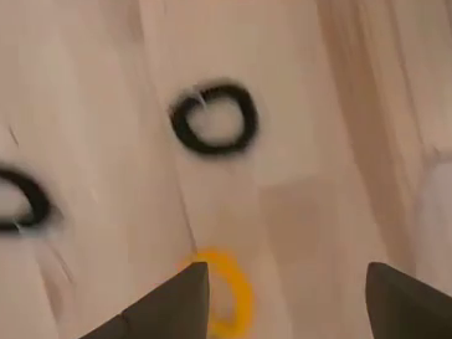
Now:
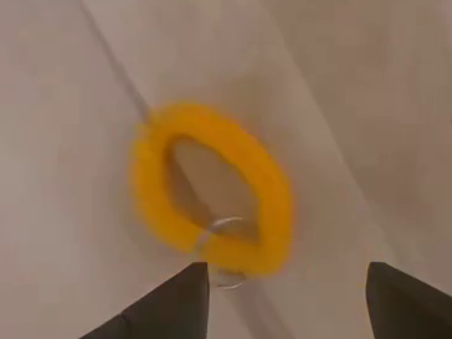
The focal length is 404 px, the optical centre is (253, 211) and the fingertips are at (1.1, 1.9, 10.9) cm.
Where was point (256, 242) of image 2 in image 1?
[230, 323]
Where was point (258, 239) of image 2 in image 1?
[232, 321]
